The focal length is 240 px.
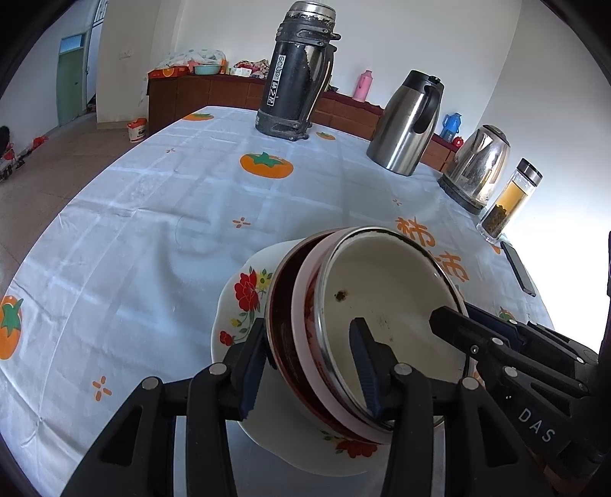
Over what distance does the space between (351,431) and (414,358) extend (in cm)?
8.2

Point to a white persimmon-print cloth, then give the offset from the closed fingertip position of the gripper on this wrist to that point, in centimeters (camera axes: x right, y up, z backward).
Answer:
[152, 229], offset (-16.7, 7.2, -8.1)

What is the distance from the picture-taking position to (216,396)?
0.205 ft

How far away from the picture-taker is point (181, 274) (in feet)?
0.62

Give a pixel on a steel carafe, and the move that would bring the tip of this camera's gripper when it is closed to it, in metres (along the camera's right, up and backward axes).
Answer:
(409, 126), offset (0.222, 0.334, -0.287)

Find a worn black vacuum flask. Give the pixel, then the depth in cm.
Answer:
(297, 73), 35.5 cm

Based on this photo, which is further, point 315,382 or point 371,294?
point 371,294

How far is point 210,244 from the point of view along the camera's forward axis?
0.22 m

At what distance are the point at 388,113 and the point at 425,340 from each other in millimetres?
508

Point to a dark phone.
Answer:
(519, 271)

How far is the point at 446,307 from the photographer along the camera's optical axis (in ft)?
0.41

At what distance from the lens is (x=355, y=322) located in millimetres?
109

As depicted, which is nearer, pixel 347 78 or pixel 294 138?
pixel 294 138

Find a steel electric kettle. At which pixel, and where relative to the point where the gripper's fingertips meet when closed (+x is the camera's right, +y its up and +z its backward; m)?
(477,168), offset (0.444, 0.285, -0.329)

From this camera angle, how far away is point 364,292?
0.15 meters

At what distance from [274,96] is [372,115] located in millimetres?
1797

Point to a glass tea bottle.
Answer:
(508, 202)

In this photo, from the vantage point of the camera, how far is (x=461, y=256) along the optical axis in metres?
0.34

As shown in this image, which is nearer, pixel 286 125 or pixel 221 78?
pixel 286 125

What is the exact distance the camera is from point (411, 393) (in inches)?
2.37

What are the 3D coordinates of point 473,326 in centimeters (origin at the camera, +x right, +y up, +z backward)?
(9.1, -3.5, -10.3)

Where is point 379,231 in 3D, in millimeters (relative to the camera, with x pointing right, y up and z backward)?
(41, 19, -131)

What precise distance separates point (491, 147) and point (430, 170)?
0.25 metres
